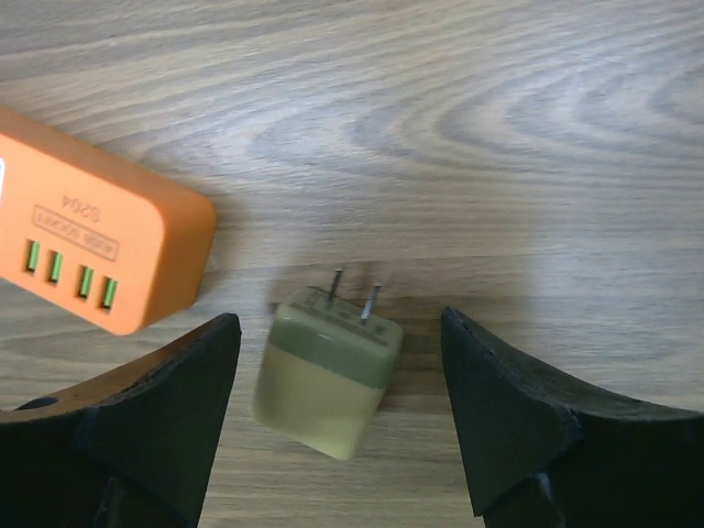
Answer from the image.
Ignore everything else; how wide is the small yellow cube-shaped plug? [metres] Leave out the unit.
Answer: 0.039
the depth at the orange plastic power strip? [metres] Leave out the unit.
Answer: 0.138
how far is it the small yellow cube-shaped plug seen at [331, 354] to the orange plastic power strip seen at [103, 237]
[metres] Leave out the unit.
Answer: 0.082
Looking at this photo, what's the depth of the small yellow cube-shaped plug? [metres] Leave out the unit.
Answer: 0.128
